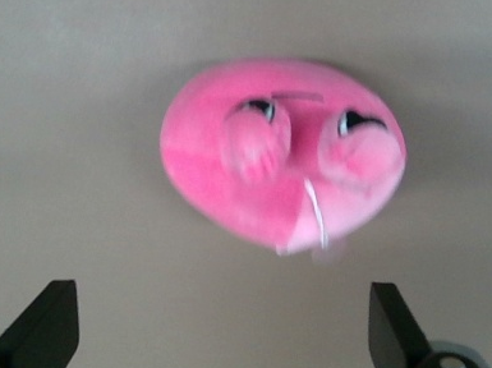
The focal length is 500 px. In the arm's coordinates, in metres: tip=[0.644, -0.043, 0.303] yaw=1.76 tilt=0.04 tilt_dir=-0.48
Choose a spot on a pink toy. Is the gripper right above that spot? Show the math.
Pink toy: at (280, 147)
Where the gripper would land: (245, 185)
Gap right in the picture ~ 0.022 m
Gap up in the picture ~ 0.035 m
Picture right, in the arm's axes = (cos(yaw), sin(yaw)) = (cos(1.76), sin(1.76)) = (-0.188, 0.982)
Picture up, in the arm's axes = (-sin(yaw), cos(yaw)) = (-0.982, -0.188)
Move = gap right * picture right + gap up * picture up = 0.022 * (-0.188, 0.982) + 0.035 * (-0.982, -0.188) = (-0.039, 0.015) m
New position = tip + move = (0.644, -0.043) + (-0.039, 0.015) = (0.605, -0.028) m
Distance to move = sqrt((-0.039)**2 + 0.015**2) = 0.042 m
Lined up (within 0.02 m)? 0.042 >= 0.02, so no
